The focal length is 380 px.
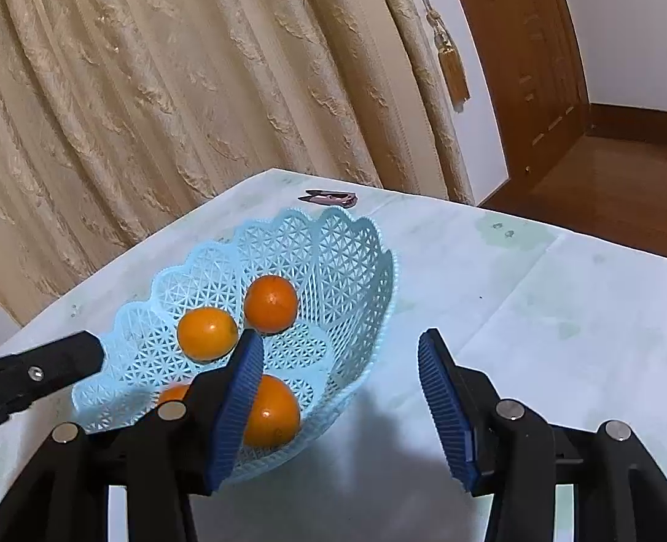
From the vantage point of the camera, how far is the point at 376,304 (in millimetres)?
195

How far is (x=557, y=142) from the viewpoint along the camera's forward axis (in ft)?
5.254

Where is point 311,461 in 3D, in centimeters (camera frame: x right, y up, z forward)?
(-1.1, -9.2, 16.6)

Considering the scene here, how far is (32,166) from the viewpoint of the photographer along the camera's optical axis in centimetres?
51.1

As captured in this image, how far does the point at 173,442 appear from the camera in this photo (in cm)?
6.9

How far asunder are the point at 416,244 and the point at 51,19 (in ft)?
2.764

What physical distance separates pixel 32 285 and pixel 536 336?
0.877 meters

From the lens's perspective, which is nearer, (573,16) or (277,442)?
(277,442)

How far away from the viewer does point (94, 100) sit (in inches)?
24.02

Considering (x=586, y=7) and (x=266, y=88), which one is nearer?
(x=266, y=88)

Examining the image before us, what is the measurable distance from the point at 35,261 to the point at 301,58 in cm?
73.5

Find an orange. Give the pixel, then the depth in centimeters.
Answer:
(274, 413), 16.3 centimeters

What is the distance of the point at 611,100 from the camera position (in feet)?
5.167

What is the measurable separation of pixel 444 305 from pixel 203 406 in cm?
16.5

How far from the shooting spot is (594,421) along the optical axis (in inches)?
4.75

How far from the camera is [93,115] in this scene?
0.619 m

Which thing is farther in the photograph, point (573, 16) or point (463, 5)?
point (573, 16)

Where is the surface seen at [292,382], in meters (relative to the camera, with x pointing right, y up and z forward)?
(-0.024, -0.065, 0.212)
